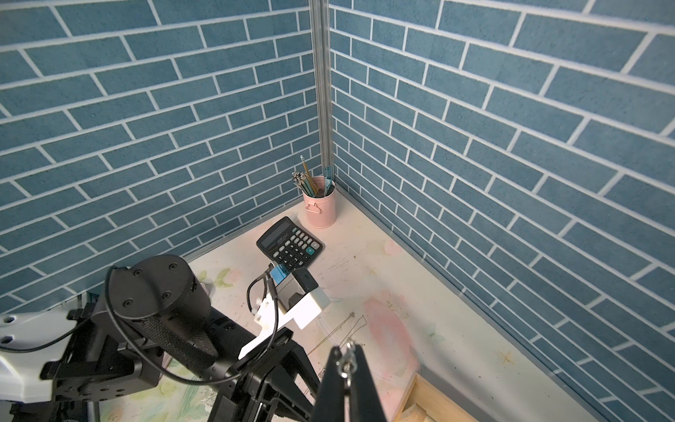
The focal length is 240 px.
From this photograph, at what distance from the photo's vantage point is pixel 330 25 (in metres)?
0.59

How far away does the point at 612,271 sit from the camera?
1.109 ft

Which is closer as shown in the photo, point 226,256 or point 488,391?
point 488,391

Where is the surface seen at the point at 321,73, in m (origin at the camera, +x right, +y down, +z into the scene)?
(-0.042, -0.347, 0.660)

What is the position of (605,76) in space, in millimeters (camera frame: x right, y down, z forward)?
(307, -144, 274)

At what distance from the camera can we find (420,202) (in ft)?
1.94

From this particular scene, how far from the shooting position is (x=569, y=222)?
1.172 ft

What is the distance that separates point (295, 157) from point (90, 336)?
62.2cm

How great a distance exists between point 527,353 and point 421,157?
0.46 m

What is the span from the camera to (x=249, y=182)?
72.1 cm

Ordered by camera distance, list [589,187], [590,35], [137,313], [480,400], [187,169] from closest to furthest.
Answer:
[137,313], [590,35], [589,187], [480,400], [187,169]

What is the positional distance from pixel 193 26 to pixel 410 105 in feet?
1.44

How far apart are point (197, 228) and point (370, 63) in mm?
611

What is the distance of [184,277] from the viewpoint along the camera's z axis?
21.3 cm

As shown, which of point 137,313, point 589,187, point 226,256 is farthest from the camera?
point 226,256

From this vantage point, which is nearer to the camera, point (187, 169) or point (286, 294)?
point (286, 294)

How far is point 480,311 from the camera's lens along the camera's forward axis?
0.56 metres

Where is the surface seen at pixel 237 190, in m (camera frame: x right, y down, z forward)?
(-0.294, -0.054, 0.709)

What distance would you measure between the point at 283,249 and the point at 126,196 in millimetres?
365

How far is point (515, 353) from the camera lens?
500 millimetres

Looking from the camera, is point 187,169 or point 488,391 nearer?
point 488,391

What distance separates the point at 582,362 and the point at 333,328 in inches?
18.64

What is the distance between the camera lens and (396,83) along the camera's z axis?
1.652ft
